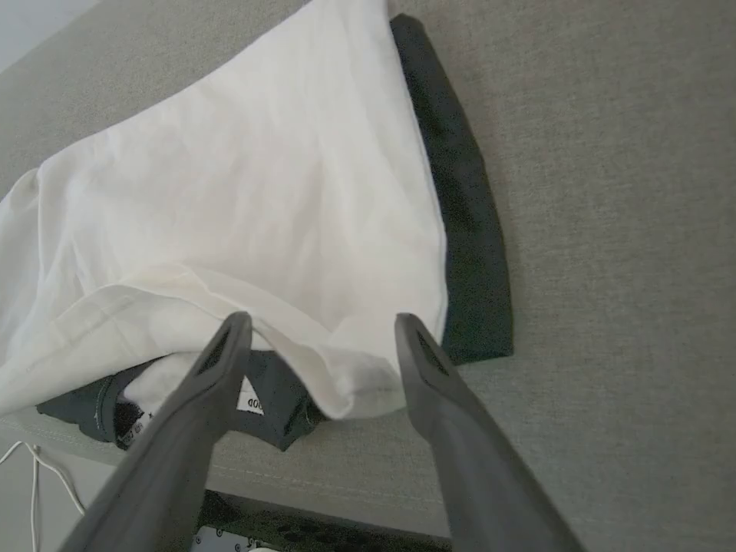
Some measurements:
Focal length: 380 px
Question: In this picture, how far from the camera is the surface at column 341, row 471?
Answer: 17.3 centimetres.

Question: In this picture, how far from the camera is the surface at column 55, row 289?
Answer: 21.7 centimetres.

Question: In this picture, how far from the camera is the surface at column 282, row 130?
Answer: 18.9 centimetres.

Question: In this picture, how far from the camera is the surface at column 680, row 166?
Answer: 14.7 centimetres.

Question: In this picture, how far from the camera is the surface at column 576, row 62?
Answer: 16.7 centimetres.

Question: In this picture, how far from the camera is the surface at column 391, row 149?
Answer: 15.4 centimetres.

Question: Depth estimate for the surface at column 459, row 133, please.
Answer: Around 16.1 centimetres.

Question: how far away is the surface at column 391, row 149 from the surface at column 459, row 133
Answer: 3.0 centimetres

